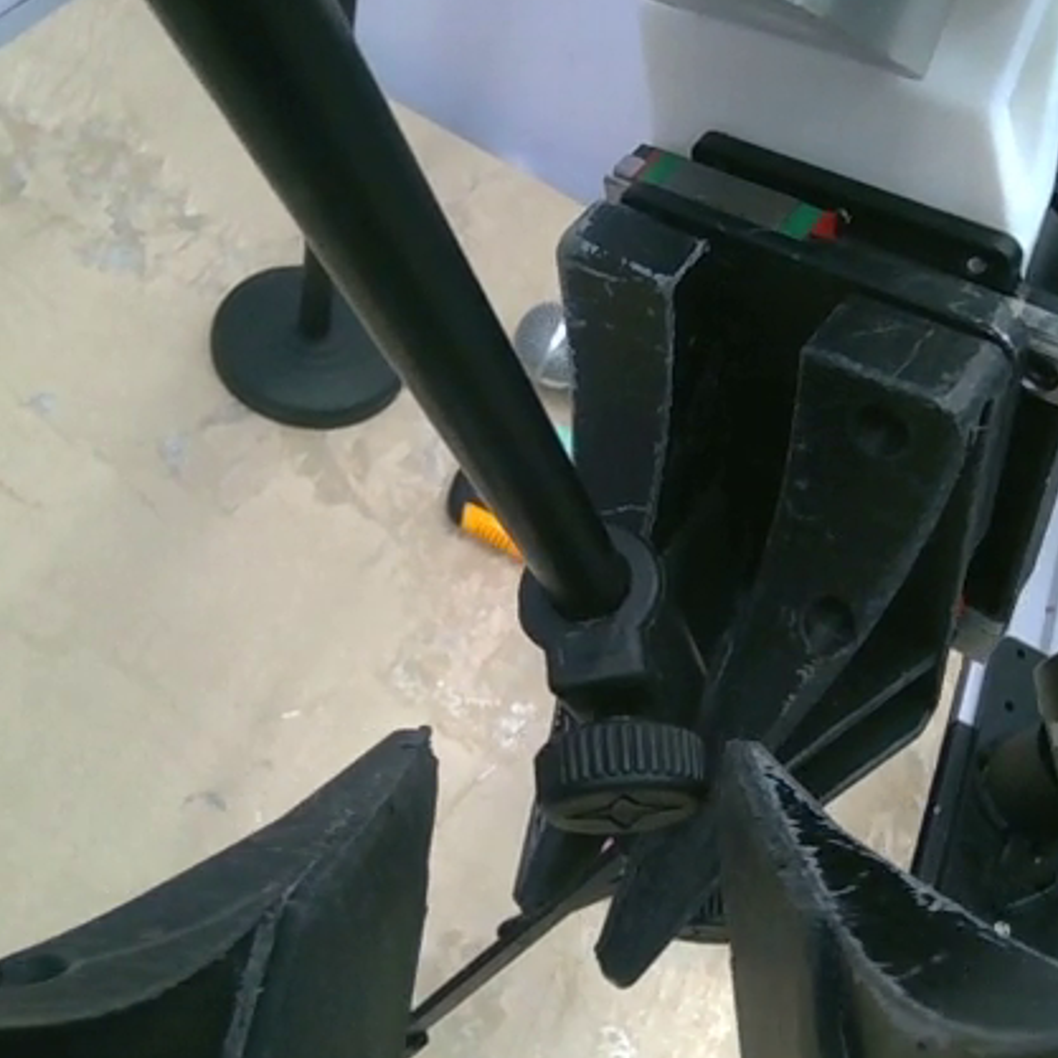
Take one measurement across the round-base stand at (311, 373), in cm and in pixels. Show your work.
Physical size: about 10.5 cm
Opposite edges: (230, 292), (357, 419)
Size in the image = sqrt((357 - 230)^2 + (419 - 292)^2) = 180 px
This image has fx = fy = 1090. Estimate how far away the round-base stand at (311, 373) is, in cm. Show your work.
Depth = focal length * physical size / size in the image = 1090 * 10.5 / 180 = 63.6 cm
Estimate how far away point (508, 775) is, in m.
0.546
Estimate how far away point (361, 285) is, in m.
0.084
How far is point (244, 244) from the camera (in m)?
0.653
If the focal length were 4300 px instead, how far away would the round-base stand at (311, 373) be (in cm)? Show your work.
Depth = focal length * physical size / size in the image = 4300 * 10.5 / 180 = 250.8 cm
